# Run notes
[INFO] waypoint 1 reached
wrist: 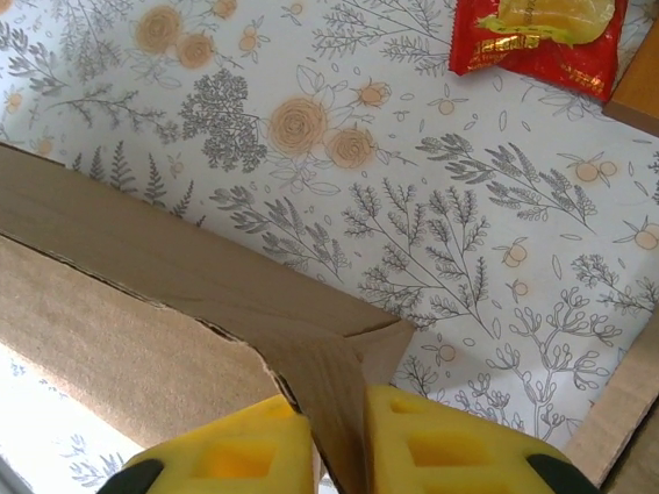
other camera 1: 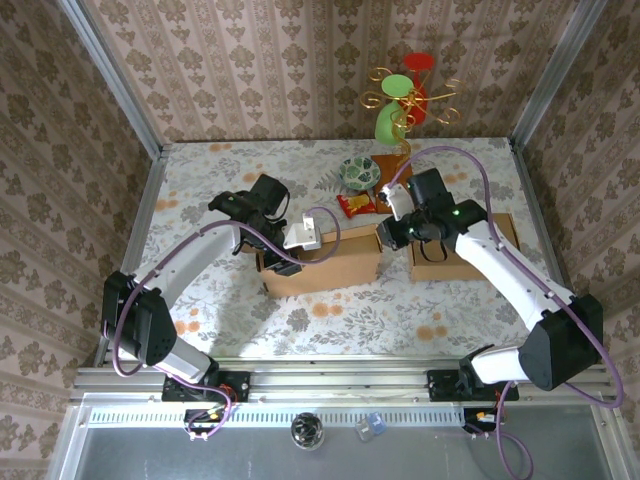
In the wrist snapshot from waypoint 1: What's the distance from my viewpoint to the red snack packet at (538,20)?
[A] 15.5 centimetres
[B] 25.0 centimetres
[B]
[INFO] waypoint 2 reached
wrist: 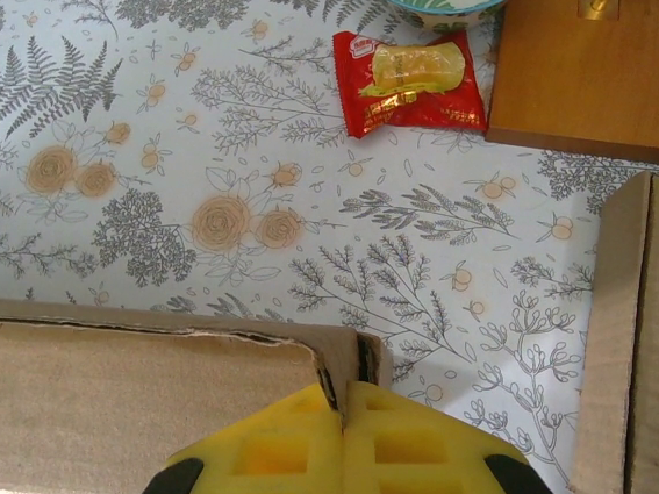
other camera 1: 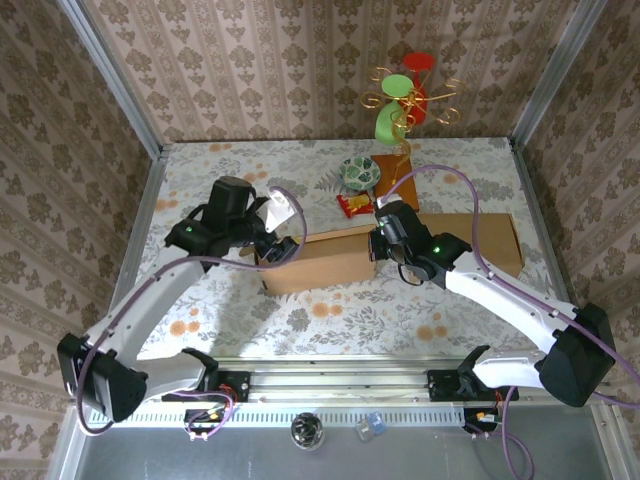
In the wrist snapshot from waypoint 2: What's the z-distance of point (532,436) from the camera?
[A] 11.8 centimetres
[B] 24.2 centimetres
[B]
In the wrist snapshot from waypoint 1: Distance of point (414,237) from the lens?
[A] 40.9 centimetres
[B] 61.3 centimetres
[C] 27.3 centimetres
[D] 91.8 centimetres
[C]
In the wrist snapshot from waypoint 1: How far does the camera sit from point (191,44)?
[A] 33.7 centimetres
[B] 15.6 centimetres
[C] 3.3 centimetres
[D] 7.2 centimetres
[A]
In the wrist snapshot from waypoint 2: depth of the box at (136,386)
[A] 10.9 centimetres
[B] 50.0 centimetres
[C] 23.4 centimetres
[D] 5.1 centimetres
[A]
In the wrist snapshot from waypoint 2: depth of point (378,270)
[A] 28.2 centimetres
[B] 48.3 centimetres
[A]
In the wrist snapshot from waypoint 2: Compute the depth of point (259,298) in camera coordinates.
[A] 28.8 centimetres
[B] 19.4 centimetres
[A]
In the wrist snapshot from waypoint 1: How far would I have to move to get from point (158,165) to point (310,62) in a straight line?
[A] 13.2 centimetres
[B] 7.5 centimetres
[A]
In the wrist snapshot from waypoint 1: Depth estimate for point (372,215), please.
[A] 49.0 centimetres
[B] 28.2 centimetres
[B]
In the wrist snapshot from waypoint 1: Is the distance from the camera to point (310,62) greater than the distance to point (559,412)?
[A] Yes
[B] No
[A]
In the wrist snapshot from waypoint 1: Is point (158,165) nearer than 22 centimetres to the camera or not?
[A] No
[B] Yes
[A]
